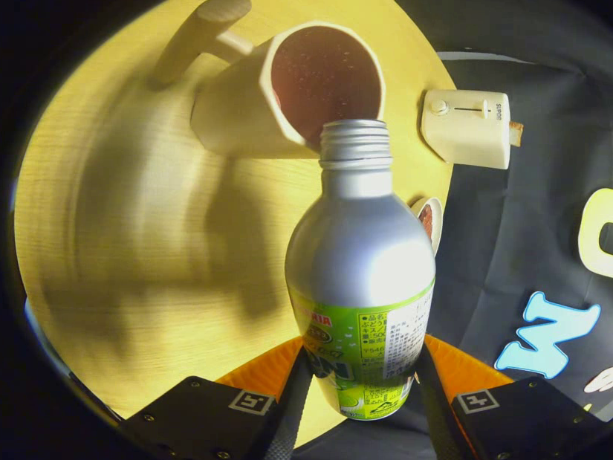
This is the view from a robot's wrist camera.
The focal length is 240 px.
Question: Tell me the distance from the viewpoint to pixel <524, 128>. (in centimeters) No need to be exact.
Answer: 46 centimeters

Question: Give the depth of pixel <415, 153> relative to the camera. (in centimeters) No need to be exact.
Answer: 44 centimeters

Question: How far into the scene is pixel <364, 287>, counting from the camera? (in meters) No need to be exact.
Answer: 0.07 meters

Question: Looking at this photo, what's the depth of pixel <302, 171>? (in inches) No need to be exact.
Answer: 11 inches

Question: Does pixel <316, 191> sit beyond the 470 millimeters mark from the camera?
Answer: no

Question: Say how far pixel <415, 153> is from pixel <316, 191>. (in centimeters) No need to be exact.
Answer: 27 centimeters

